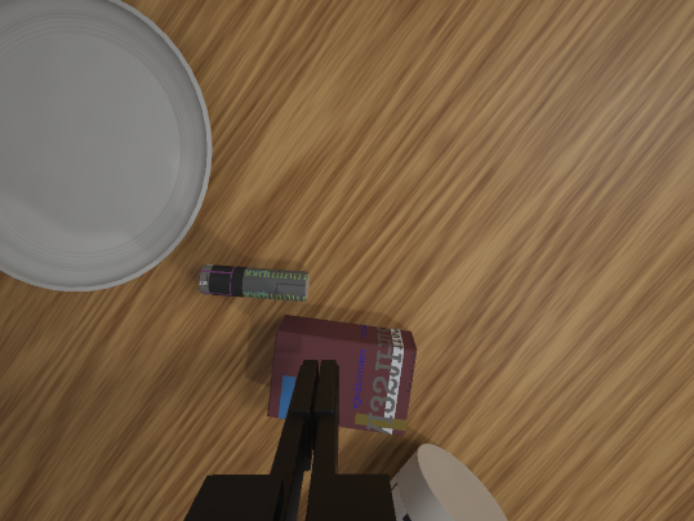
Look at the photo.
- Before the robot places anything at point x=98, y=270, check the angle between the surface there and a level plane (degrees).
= 22
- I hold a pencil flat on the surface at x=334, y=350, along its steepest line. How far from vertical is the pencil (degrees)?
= 90
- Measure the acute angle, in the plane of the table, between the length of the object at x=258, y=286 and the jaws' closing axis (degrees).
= 4
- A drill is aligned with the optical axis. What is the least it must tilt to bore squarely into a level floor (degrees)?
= 12
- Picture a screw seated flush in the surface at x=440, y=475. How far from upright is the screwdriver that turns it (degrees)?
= 90
